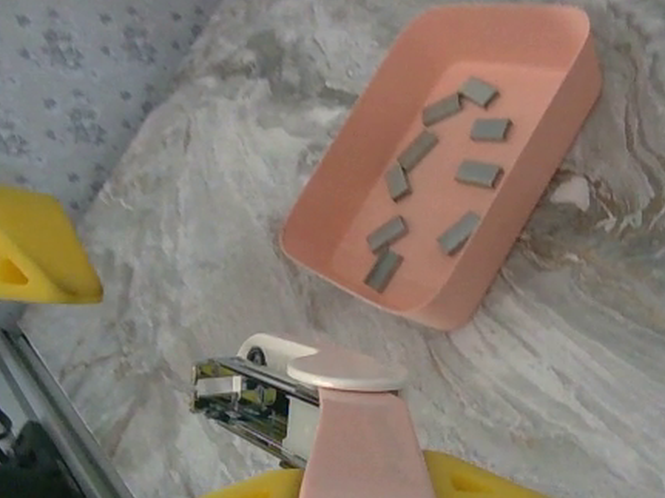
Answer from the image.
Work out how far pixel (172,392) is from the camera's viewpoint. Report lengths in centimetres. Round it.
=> It's 44 centimetres away.
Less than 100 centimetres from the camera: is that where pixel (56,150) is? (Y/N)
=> Y
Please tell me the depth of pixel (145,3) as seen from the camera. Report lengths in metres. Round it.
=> Estimated at 0.72 metres.
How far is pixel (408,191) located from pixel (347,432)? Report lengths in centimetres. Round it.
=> Somewhere around 30 centimetres.
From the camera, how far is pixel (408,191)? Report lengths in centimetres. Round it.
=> The camera is 37 centimetres from pixel (408,191).
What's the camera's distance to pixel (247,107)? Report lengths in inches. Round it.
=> Around 22 inches.
